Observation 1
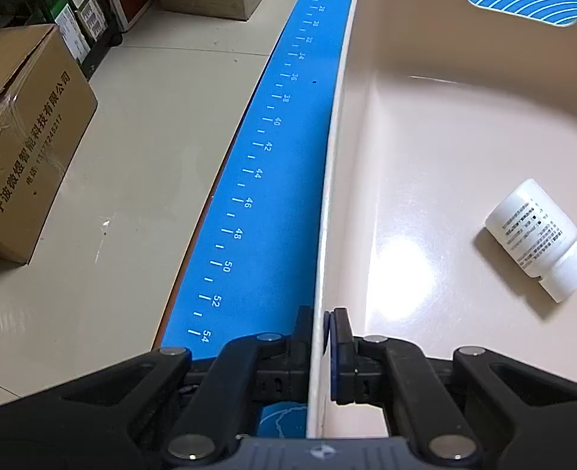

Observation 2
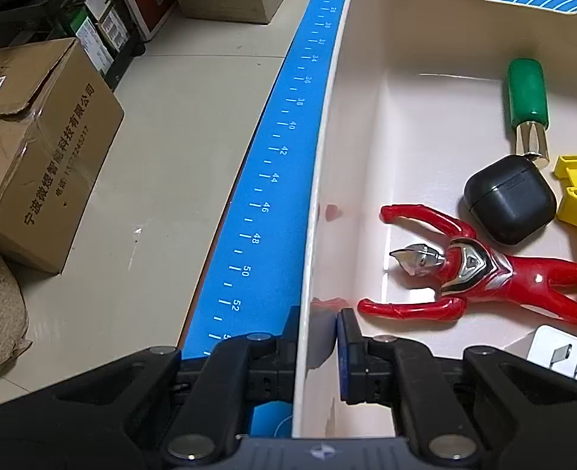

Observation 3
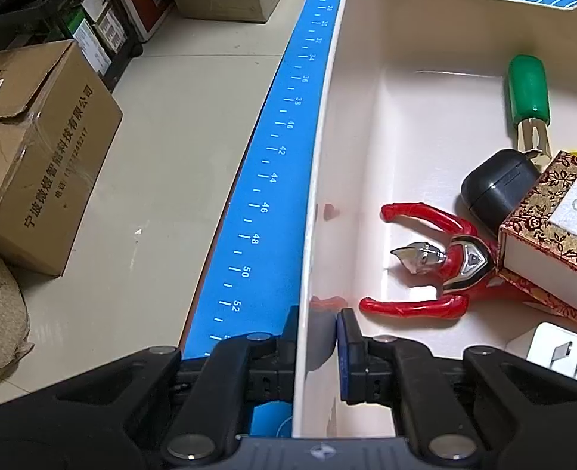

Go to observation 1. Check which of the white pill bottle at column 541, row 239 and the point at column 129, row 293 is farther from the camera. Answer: the point at column 129, row 293
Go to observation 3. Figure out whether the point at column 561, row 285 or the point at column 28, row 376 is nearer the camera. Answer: the point at column 561, row 285
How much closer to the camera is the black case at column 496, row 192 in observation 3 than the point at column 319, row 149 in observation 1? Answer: 5.7 cm
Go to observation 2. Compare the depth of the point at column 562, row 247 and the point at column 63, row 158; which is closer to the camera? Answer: the point at column 562, row 247
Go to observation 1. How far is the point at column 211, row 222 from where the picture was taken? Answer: 24.7 cm
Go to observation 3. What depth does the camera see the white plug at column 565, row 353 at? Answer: 15.2 cm
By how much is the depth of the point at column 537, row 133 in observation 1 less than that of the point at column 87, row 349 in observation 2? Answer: 45.4 cm
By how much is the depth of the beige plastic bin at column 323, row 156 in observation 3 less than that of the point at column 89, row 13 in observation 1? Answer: 71.4 cm
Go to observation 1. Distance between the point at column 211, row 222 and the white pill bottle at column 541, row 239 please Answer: 17.8 cm
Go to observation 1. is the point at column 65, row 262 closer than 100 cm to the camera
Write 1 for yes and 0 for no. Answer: 1
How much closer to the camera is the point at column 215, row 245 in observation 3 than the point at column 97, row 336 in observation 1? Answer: 43.6 cm
